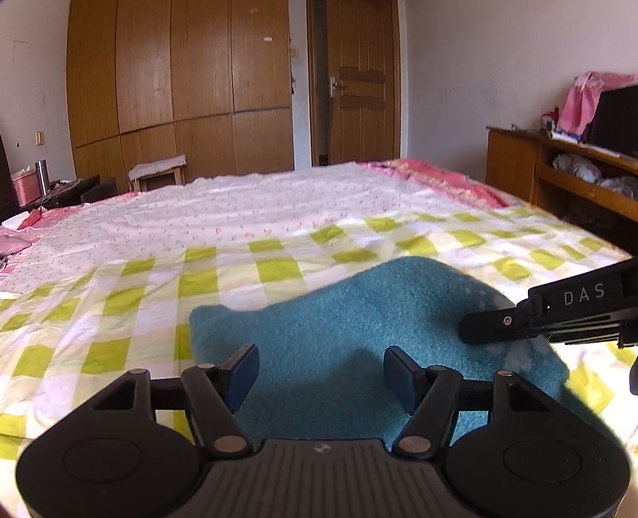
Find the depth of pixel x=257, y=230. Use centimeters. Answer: 59.1 centimeters
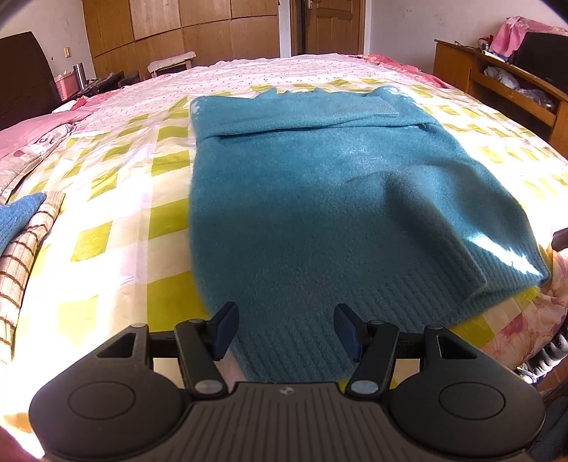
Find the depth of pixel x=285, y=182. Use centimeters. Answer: 28.4 centimeters
